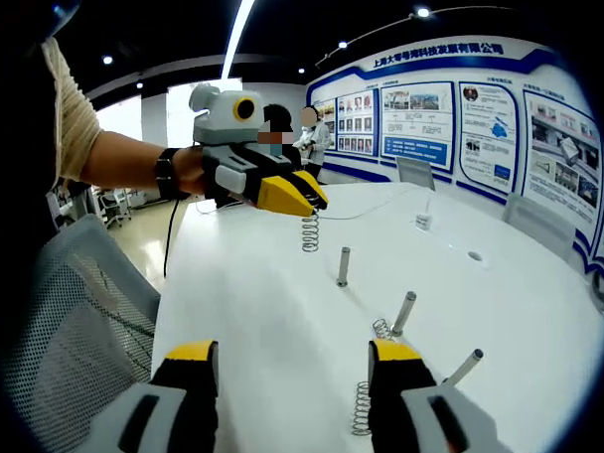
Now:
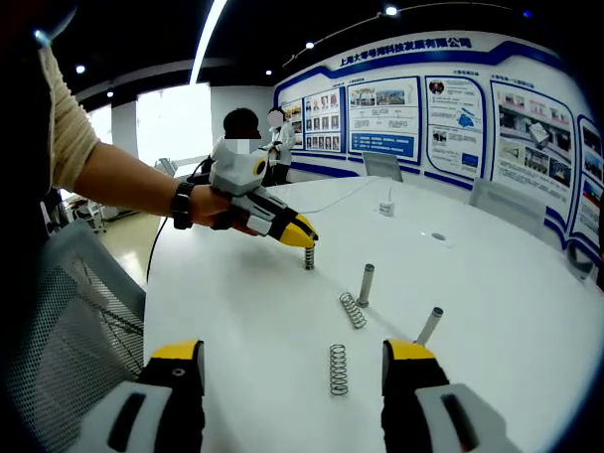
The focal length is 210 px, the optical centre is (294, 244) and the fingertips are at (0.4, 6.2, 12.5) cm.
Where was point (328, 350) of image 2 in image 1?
[353, 386]
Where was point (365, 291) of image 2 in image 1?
[401, 320]
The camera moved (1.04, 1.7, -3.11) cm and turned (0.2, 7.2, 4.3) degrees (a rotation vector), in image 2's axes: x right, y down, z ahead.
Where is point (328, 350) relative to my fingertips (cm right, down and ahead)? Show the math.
Same point in image 1: (353, 386)
Lens distortion: too large to triangulate
Depth by eye ≈ 19.4 cm
Right of the camera ≈ 3.5 cm
Down from the camera ≈ 10.8 cm
From the fingertips = (right, down, depth) − fingertips = (3.5, 10.8, 19.4) − (0.4, 6.2, 12.5) = (3.1, 4.6, 6.9) cm
Between the fingers? no
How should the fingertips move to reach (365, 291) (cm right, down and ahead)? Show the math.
Same point in image 1: (401, 320)
Lens distortion: too large to triangulate
Depth by eye ≈ 23.8 cm
Right of the camera ≈ 8.6 cm
Down from the camera ≈ 5.6 cm
From the fingertips = (right, down, depth) − fingertips = (8.6, 5.6, 23.8) − (0.4, 6.2, 12.5) = (8.2, -0.6, 11.3) cm
Between the fingers? no
